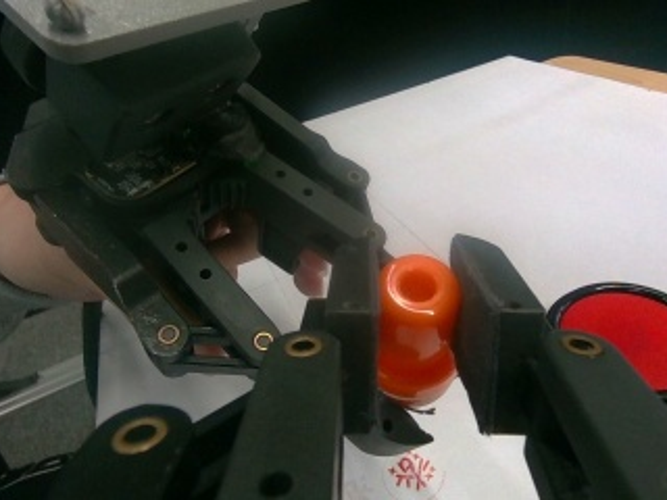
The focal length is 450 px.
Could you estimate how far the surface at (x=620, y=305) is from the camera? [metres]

Approx. 0.197 m.

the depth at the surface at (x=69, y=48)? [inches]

Approx. 3.0 in.

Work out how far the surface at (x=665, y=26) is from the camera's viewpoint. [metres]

Approx. 1.104 m.

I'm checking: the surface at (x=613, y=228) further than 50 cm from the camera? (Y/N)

N.

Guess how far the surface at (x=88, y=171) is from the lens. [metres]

Approx. 0.120 m.

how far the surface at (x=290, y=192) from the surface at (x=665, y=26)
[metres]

Approx. 1.429 m.

